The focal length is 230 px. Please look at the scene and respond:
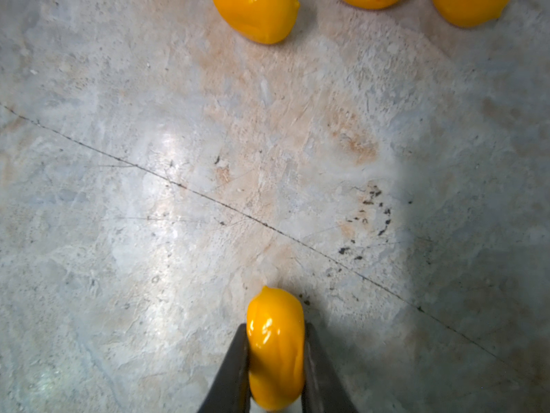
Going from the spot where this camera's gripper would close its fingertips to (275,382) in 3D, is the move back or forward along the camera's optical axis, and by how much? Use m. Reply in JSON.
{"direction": "back", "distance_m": 0.018}

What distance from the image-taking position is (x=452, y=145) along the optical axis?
10.1cm

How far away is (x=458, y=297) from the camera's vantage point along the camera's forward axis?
9.7 cm

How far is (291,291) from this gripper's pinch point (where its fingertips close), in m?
0.018

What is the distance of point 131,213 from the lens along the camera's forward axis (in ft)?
0.347

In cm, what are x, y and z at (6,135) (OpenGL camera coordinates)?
(-12.9, 3.2, -11.1)

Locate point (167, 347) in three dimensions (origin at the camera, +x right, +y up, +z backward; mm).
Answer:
(-47, -57, -101)

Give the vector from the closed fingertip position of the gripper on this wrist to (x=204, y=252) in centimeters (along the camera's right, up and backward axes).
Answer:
(-3.0, 3.0, -0.8)

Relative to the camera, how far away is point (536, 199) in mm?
98

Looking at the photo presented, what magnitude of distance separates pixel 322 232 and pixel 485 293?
0.231ft

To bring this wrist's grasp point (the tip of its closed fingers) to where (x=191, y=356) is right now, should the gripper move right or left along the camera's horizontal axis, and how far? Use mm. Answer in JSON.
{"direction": "left", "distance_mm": 35}

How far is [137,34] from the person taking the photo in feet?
0.365

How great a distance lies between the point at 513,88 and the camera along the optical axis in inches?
3.98

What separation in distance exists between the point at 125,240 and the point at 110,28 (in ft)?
0.319

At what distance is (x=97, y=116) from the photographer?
11.0 centimetres

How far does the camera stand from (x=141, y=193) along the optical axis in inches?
4.17

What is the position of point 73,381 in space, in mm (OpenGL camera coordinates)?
(-88, -71, -102)

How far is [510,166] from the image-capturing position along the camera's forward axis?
0.325 feet

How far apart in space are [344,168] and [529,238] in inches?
3.18

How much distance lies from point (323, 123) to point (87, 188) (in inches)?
4.43

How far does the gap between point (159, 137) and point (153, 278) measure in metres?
0.060

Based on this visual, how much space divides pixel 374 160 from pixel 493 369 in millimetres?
92
